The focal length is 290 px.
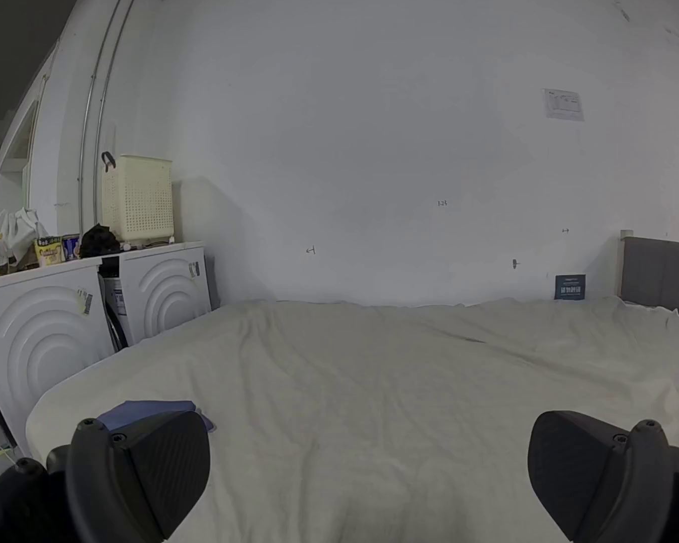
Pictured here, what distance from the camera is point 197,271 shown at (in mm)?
1410

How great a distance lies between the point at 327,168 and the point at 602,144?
1.409 m

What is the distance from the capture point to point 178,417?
0.238 ft

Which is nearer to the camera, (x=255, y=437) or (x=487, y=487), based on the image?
(x=487, y=487)

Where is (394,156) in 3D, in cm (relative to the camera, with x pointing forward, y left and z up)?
(123.4, -24.4, 53.4)

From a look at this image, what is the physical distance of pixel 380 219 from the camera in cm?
129.6

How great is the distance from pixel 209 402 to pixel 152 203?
126.0cm

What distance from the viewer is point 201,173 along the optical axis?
1551 mm

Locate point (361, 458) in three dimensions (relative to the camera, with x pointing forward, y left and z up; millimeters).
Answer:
(392, -30, -297)

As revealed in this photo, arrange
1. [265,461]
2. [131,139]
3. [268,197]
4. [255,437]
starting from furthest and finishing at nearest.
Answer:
[131,139] > [268,197] > [255,437] > [265,461]

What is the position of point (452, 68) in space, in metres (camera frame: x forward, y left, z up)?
(1.077, -0.522, 0.986)

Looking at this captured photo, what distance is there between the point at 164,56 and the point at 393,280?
2365 millimetres

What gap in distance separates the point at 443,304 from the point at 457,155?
0.695 m

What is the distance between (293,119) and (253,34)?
736 millimetres

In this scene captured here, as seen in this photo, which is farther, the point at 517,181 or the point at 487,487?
the point at 517,181

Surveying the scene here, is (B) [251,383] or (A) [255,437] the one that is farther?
(B) [251,383]

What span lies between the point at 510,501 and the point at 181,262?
4.876 ft

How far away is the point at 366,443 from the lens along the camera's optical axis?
1.397 feet

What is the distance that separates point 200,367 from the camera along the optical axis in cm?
71.2

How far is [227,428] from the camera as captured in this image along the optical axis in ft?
1.547

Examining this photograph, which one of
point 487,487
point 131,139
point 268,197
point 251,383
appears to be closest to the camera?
point 487,487

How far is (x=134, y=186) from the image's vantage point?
3.962ft

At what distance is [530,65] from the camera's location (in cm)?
95.4
